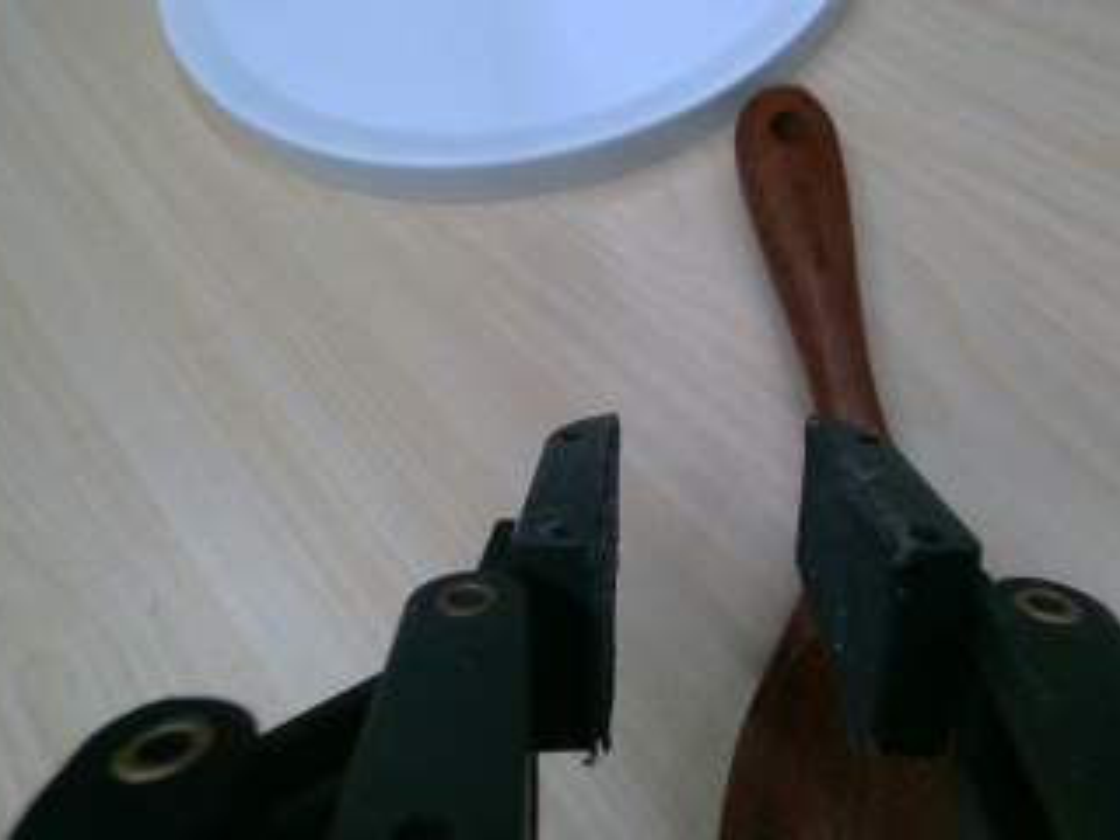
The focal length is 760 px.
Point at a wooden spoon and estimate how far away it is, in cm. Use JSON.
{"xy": [813, 789], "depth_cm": 10.9}
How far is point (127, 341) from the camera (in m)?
0.18
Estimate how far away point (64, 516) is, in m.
0.17
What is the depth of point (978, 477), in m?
0.15
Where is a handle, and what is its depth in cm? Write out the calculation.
Pixel: (789, 159)
Edge pixels: (771, 273), (853, 254)
Size in pixels = √((853 − 771)² + (273 − 254)²) = 84 px
Physical size ≈ 1.8 cm
Distance from the camera = focal length × physical size ÷ size in pixels = 760 × 1.8 ÷ 84 = 16.3 cm
